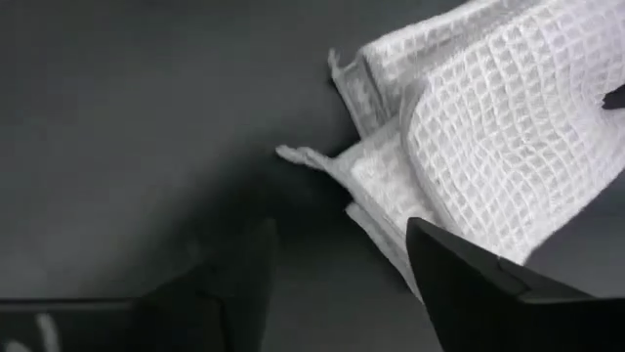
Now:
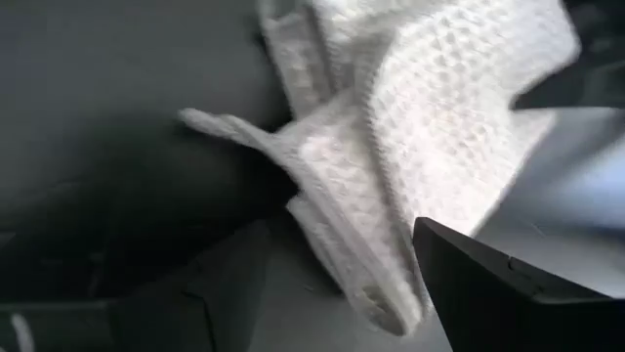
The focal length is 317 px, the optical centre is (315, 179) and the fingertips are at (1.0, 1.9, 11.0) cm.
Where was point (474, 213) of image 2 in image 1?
[543, 217]
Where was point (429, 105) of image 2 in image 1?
[484, 120]
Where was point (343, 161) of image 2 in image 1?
[387, 177]
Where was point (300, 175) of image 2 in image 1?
[352, 189]
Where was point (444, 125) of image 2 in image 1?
[504, 135]
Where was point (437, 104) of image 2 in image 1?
[494, 118]
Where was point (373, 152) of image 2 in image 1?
[414, 170]
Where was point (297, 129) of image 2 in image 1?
[351, 154]
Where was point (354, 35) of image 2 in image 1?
[403, 72]
